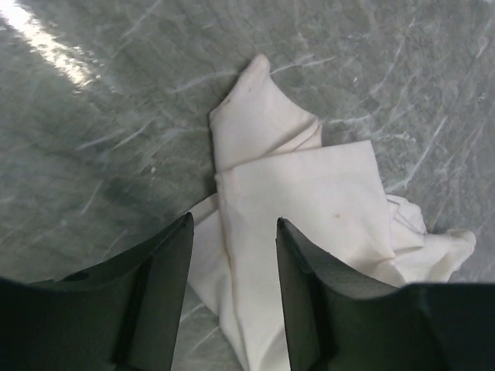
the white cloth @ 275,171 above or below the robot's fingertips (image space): above
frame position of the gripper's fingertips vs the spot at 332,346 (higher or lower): higher
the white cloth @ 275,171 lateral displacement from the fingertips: 2.4 centimeters right
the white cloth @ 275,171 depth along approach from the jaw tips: 5.2 centimeters
